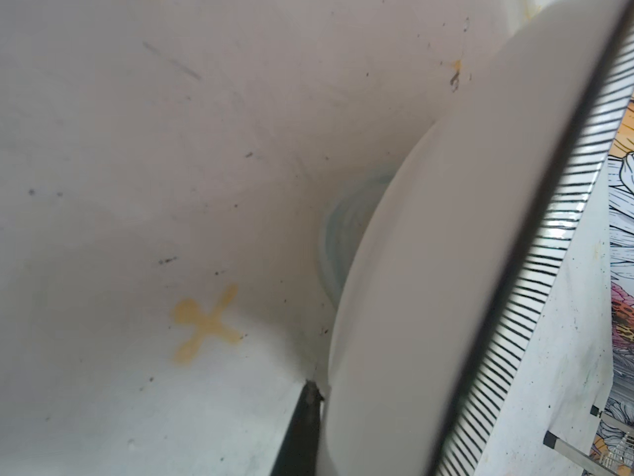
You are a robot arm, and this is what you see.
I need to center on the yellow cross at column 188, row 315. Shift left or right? left
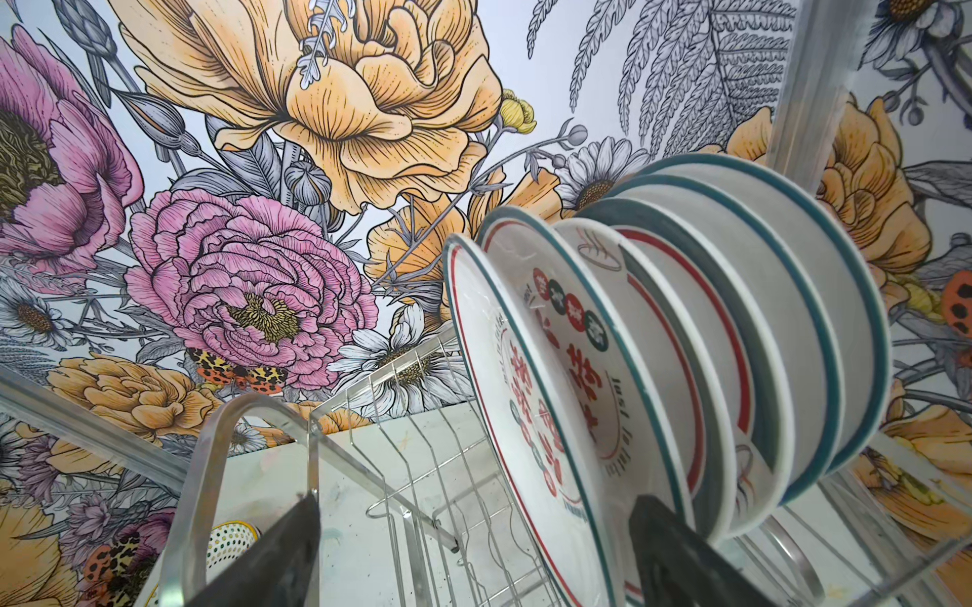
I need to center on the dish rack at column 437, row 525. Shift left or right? left
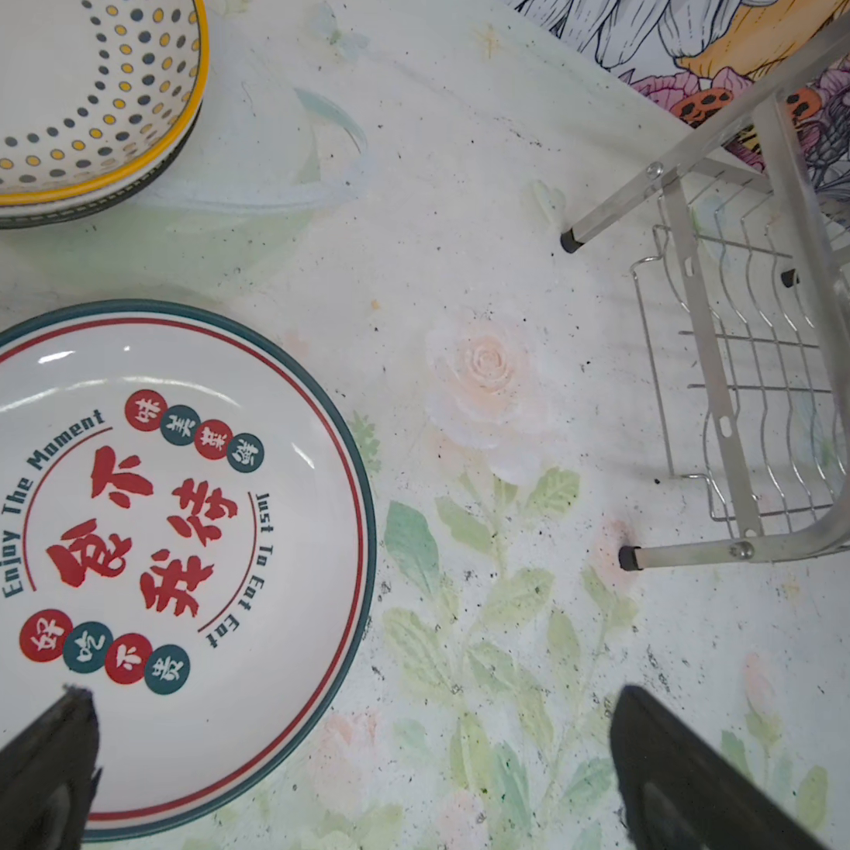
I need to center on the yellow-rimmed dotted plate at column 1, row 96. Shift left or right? left
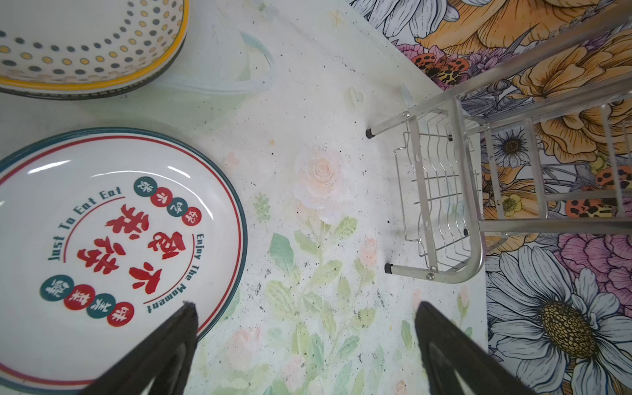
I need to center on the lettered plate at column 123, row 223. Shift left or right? left
